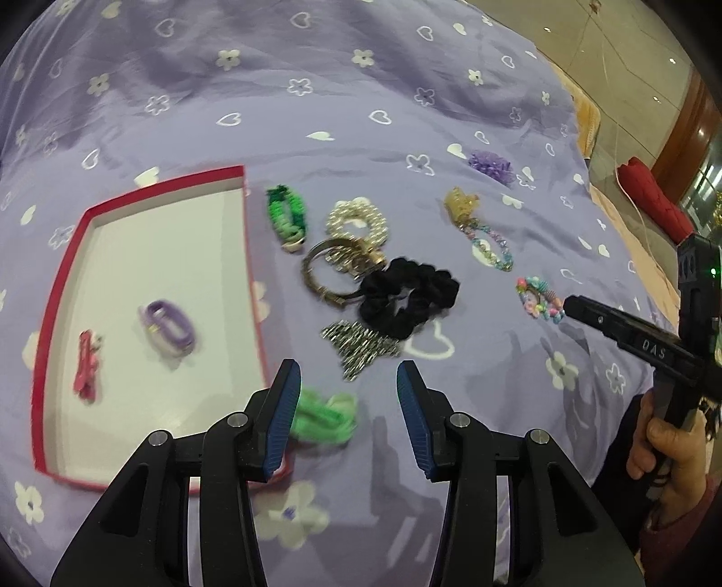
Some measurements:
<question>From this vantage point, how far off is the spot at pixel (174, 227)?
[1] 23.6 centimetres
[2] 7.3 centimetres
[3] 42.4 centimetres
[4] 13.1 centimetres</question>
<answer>[1] 23.6 centimetres</answer>
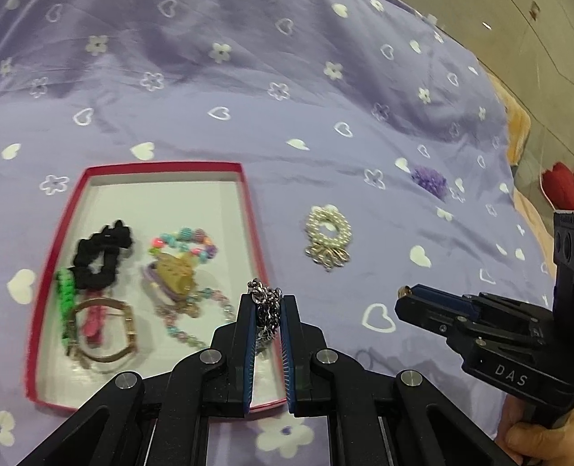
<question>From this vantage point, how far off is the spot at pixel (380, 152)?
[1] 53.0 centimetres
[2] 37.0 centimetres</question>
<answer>[1] 53.0 centimetres</answer>
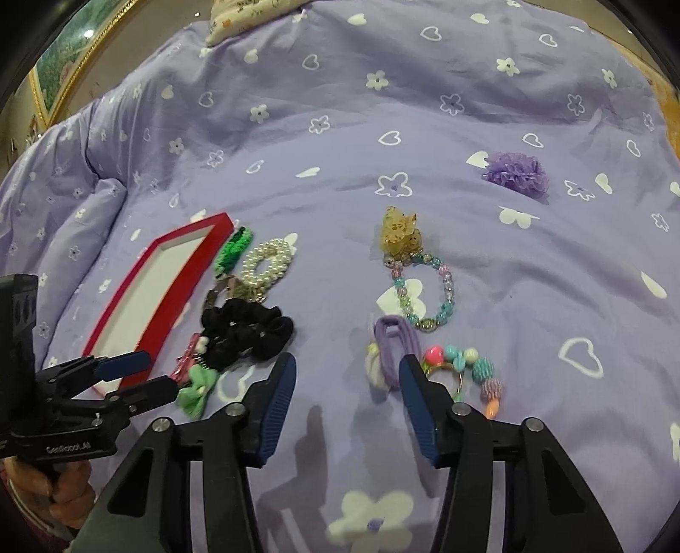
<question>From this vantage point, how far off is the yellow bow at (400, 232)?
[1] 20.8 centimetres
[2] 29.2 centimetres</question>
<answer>[1] 20.8 centimetres</answer>
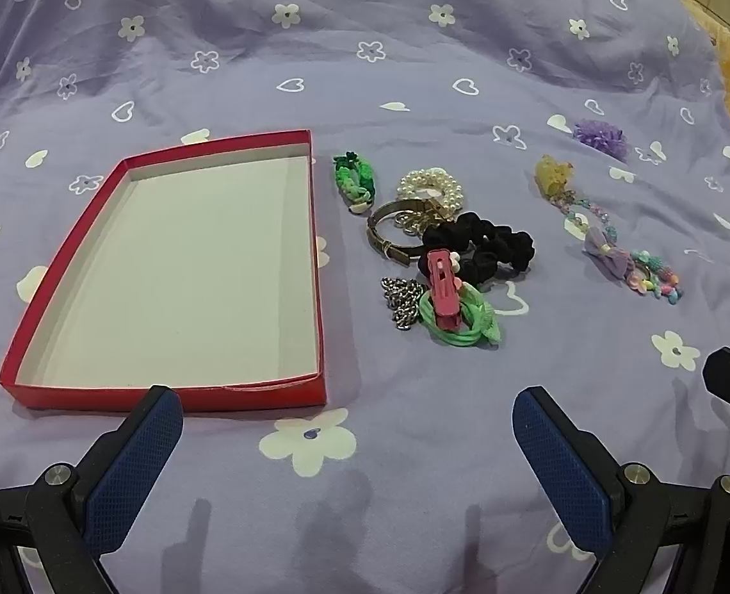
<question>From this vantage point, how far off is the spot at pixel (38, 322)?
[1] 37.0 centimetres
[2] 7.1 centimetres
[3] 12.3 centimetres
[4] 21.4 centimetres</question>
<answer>[4] 21.4 centimetres</answer>
